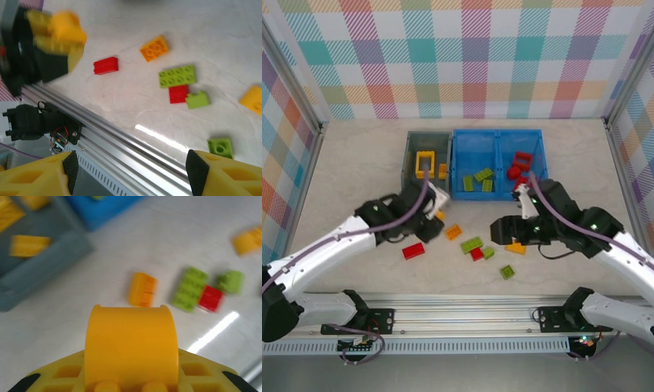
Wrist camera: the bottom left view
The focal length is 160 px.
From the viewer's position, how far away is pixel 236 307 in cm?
24.8

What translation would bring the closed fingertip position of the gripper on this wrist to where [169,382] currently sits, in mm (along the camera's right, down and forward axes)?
(13, -4, -37)

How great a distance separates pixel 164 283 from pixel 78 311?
0.139 metres

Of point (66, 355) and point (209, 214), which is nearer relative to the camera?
point (66, 355)

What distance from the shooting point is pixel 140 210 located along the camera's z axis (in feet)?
0.869

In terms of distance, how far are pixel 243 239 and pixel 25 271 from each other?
312 millimetres

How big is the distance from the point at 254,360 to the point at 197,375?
0.251 m

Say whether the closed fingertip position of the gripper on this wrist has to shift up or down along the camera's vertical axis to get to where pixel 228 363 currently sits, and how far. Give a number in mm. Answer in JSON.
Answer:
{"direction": "down", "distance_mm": 68}

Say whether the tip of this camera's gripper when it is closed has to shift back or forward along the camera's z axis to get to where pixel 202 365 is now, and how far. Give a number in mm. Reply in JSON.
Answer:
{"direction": "back", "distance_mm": 28}

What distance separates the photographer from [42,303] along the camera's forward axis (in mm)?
248

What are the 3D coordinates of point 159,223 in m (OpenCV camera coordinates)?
(0.050, -0.118, 0.263)

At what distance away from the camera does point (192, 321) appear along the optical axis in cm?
24.6

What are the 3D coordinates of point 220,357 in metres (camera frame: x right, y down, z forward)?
(0.138, 0.095, 0.240)

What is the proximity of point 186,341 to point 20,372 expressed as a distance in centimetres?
25.4

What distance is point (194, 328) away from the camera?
0.802 ft

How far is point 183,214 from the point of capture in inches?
10.41

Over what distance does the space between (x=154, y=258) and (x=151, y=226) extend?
0.055 m

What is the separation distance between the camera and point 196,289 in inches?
9.11

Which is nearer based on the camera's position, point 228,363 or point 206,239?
point 228,363

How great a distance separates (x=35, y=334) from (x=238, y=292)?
301mm

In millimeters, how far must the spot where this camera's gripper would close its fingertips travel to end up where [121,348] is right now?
46

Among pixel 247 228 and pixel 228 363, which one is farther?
pixel 247 228

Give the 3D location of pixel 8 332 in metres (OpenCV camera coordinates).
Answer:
(-0.184, 0.058, 0.244)

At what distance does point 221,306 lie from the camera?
9.77 inches

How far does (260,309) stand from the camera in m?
0.248
